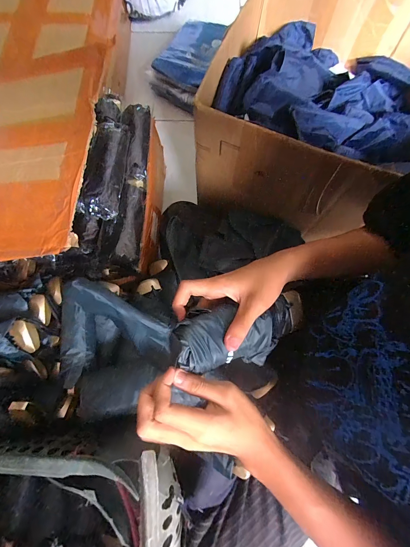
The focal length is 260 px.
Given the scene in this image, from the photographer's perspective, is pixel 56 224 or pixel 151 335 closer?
pixel 151 335

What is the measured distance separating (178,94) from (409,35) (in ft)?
1.776

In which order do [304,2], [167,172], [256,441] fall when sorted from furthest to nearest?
1. [167,172]
2. [304,2]
3. [256,441]

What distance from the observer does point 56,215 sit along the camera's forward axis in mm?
332

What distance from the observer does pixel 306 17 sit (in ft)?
1.592

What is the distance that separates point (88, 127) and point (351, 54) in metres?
0.572

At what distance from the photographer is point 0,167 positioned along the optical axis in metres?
0.380

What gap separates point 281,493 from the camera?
0.912ft

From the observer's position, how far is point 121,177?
463mm

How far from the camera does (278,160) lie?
397 millimetres

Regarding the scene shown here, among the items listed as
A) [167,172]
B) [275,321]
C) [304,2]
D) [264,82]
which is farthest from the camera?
[167,172]

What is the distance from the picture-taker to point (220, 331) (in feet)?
0.934

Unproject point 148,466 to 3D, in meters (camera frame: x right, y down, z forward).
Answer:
(-0.057, 0.191, 0.276)

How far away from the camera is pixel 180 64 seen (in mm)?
685

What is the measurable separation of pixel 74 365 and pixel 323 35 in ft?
2.539

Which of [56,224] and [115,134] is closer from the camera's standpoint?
[56,224]

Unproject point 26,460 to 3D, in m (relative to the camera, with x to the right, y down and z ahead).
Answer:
(-0.181, 0.186, 0.274)

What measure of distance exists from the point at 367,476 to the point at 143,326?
25.1 cm

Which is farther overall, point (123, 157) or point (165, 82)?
point (165, 82)

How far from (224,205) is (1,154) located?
1.254ft

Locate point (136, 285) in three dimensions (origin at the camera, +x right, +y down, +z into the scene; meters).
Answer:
(-0.120, 0.019, 0.460)

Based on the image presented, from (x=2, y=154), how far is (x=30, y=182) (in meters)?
0.089

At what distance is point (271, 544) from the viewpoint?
17.26 inches
